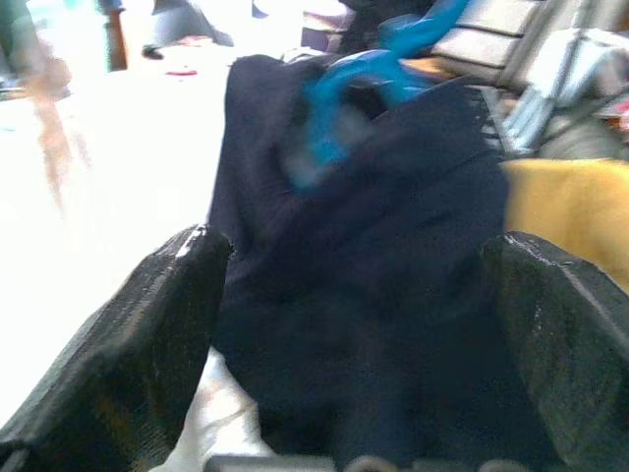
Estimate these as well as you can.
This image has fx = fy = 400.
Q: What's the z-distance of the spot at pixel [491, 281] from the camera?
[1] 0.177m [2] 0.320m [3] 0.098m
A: [3]
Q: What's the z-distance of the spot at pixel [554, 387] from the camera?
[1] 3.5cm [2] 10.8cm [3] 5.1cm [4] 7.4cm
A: [4]
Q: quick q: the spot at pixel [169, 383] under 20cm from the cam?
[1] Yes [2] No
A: [1]
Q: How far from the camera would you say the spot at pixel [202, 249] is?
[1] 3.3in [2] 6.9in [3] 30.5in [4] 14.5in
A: [1]
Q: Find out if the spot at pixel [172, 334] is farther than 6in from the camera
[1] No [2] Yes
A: [1]
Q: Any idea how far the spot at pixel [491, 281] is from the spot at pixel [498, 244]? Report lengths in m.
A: 0.009m.
